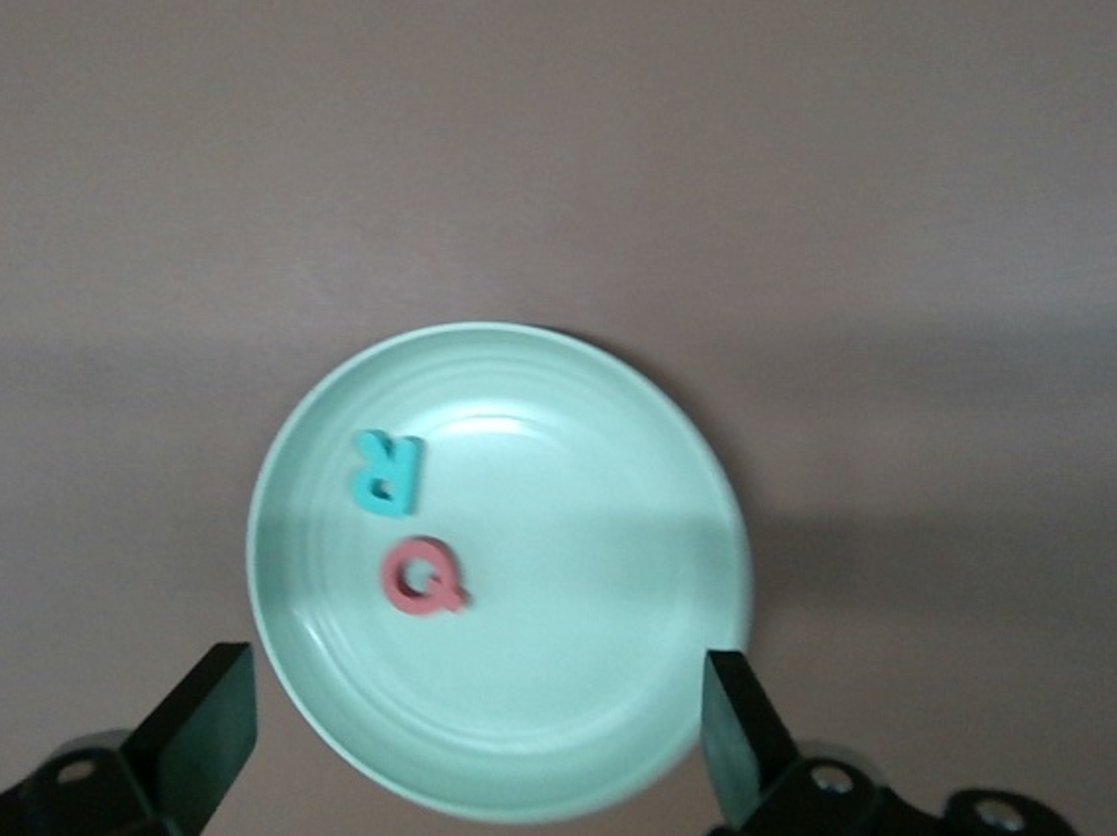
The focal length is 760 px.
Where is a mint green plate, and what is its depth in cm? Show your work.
Location: (536, 703)
Endpoints: (385, 786), (605, 354)
Apparent size = √((605 − 385)² + (786 − 354)²) = 485 px
Actual size ≈ 19.8 cm
Distance = focal length × actual size / apparent size = 760 × 19.8 / 485 = 31.0 cm
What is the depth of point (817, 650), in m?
0.301
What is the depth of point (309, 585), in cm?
32.5
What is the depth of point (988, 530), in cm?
28.6
